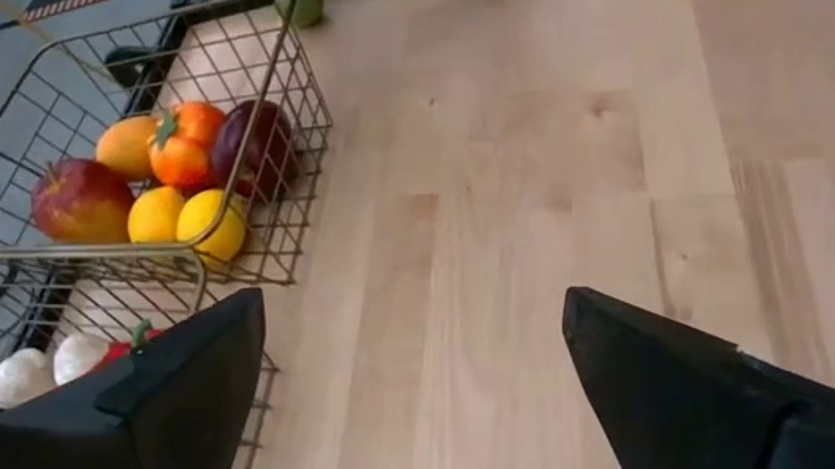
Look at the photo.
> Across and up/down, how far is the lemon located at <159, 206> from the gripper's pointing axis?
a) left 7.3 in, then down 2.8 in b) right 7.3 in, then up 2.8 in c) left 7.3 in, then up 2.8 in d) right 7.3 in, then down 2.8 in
a
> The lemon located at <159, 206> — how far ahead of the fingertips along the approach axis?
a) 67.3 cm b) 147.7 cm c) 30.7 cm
c
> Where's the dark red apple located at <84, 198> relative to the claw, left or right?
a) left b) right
a
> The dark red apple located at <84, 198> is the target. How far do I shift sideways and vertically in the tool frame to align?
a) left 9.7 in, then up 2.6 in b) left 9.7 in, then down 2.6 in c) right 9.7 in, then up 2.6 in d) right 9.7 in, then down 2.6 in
b
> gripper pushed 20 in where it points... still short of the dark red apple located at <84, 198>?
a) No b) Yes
a
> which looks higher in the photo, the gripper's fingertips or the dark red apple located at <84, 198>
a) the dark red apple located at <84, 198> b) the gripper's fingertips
a
